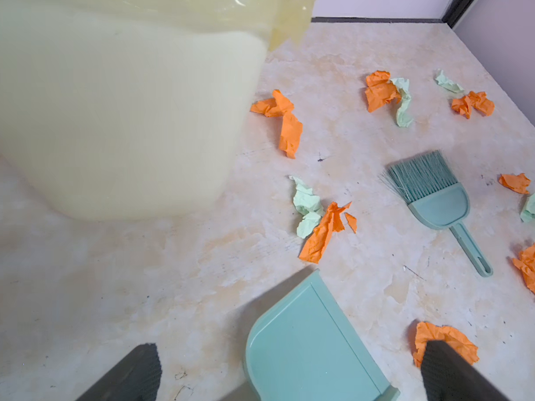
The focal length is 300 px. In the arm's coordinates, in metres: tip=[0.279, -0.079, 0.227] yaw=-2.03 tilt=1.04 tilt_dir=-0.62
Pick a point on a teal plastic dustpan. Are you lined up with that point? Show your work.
Teal plastic dustpan: at (326, 393)
Going straight down, the gripper lands at: (226, 379)
Offset right in the picture ≈ 0.101 m
Offset up in the picture ≈ -0.012 m
Picture right, in the arm's axes = (cos(yaw), sin(yaw)) = (cos(-2.03), sin(-2.03)) = (-0.443, -0.896)
Picture up, in the arm's axes = (-sin(yaw), cos(yaw)) = (0.896, -0.443)
Move = offset right · picture right + offset up · picture up = 0.101 · (-0.443, -0.896) + (-0.012) · (0.896, -0.443) = (-0.055, -0.085) m
Target = tip + move = (0.279, -0.079) + (-0.055, -0.085) = (0.224, -0.164) m
Distance to move = √((-0.055)² + (-0.085)²) = 0.101 m
Lined up (within 0.02 m)? 0.101 ≥ 0.02, so no
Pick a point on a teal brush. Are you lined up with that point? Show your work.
Teal brush: at (423, 178)
Going straight down, the gripper lands at: (226, 379)
Offset right in the picture ≈ 0.285 m
Offset up in the picture ≈ 0.258 m
Picture right, in the arm's axes = (cos(yaw), sin(yaw)) = (cos(-2.03), sin(-2.03)) = (-0.443, -0.896)
Picture up, in the arm's axes = (-sin(yaw), cos(yaw)) = (0.896, -0.443)
Move = offset right · picture right + offset up · picture up = 0.285 · (-0.443, -0.896) + 0.258 · (0.896, -0.443) = (0.105, -0.370) m
Target = tip + move = (0.279, -0.079) + (0.105, -0.370) = (0.384, -0.449) m
Distance to move = √(0.105² + (-0.370)²) = 0.385 m
Lined up (within 0.02 m)? 0.385 ≥ 0.02, so no
